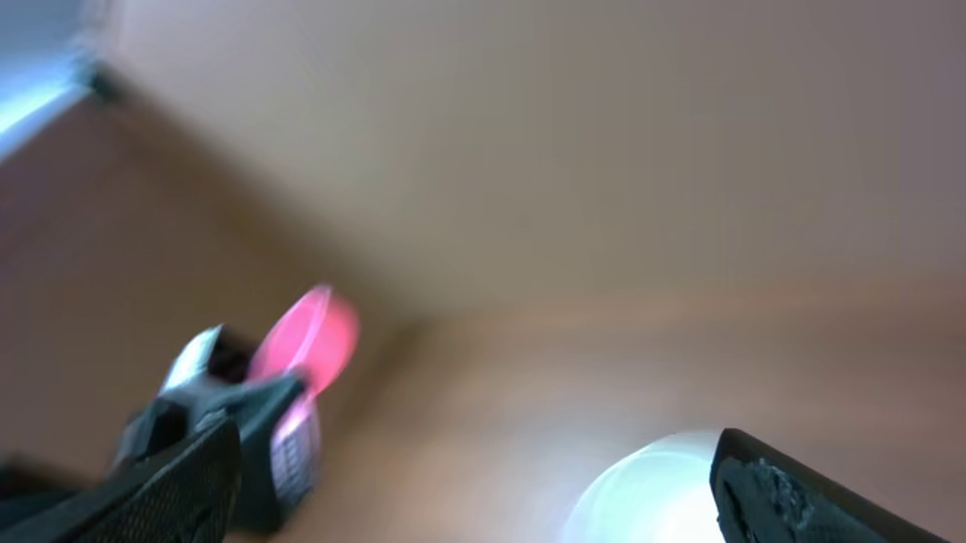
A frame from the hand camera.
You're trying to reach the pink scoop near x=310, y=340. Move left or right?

left

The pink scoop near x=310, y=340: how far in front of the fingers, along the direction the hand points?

180 mm

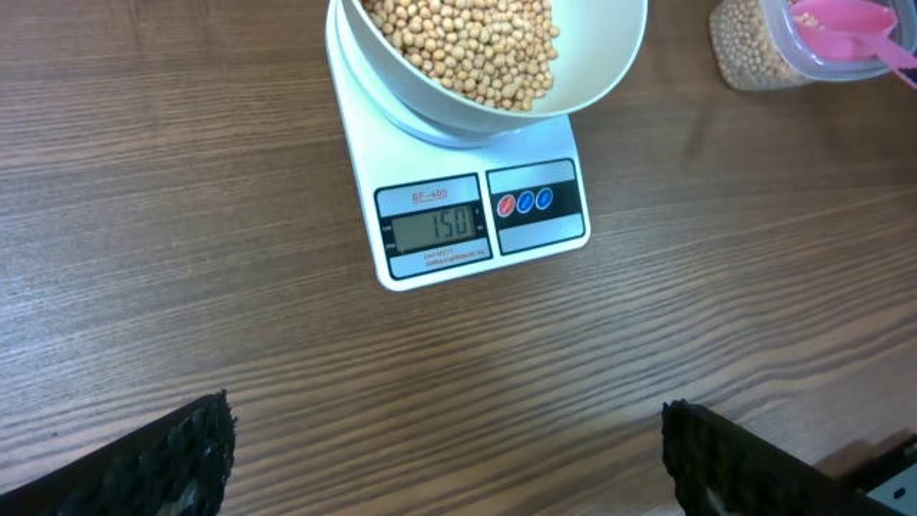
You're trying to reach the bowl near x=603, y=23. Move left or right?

right

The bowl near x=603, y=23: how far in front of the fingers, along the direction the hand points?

234 mm

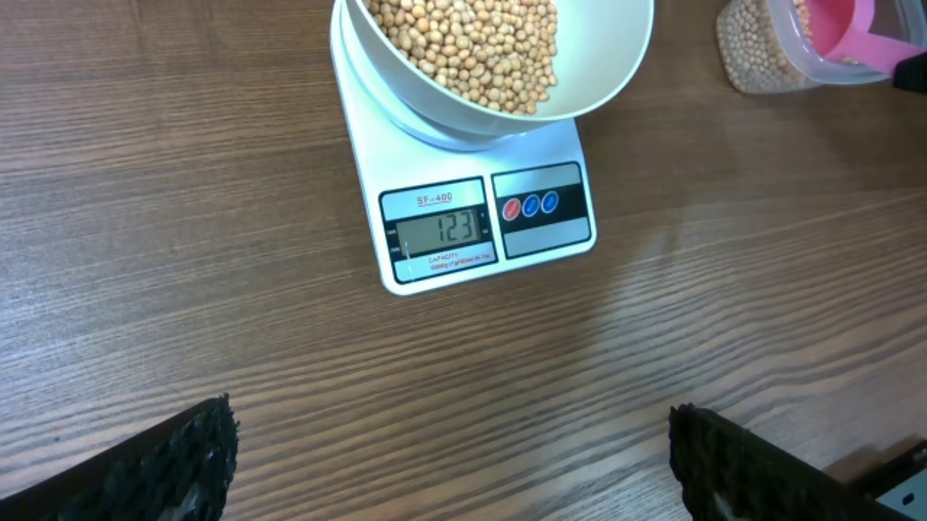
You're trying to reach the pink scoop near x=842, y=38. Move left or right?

right

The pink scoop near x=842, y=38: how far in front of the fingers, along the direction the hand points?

311 mm

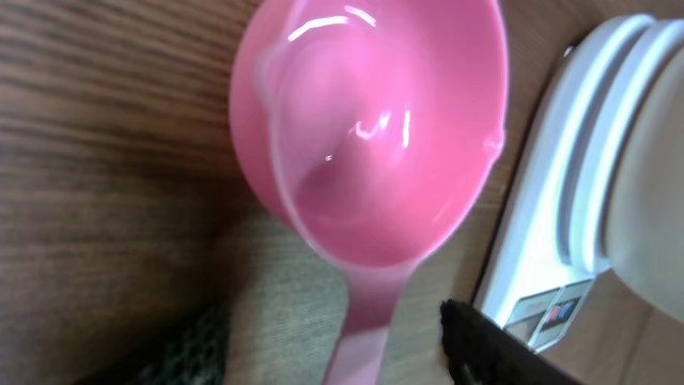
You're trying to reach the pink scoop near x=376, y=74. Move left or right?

right

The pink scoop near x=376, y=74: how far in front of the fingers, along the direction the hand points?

33 mm

